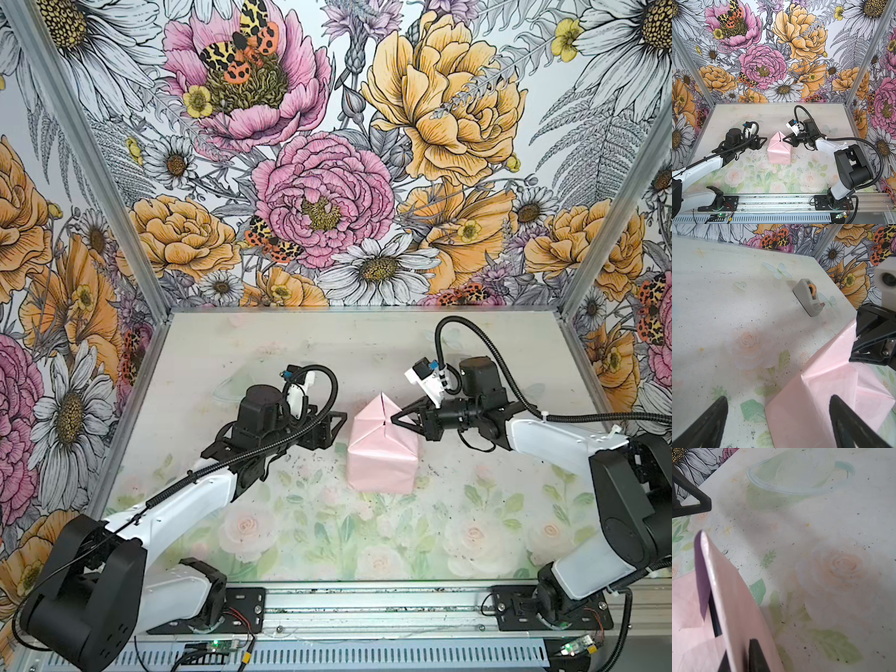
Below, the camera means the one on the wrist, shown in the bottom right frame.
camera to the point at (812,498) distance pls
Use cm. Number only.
31.4
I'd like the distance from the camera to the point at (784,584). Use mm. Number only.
250
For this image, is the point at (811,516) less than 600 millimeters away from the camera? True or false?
True
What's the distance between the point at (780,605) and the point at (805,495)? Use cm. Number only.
19.9
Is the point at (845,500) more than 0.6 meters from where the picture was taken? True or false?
False
